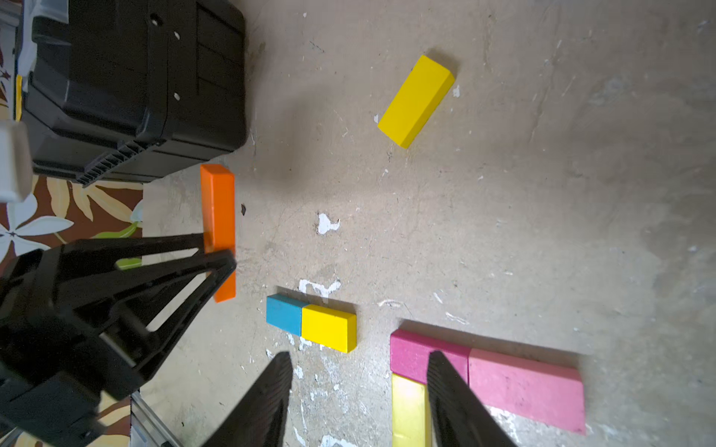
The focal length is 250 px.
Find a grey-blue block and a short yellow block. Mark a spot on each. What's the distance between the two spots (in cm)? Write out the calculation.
Grey-blue block: at (284, 309), depth ~ 28.2 cm
Short yellow block: at (426, 86), depth ~ 19.4 cm
Difference in the image plane ~ 23.1 cm
Depth difference = 28.2 - 19.4 = 8.8 cm
Total distance = sqrt(difference in the image plane**2 + depth difference**2) = sqrt(23.1**2 + 8.8**2) = 24.7 cm
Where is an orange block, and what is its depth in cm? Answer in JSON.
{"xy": [217, 177], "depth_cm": 16.0}
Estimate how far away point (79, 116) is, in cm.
23.5
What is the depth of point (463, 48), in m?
0.19
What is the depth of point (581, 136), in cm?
15.4
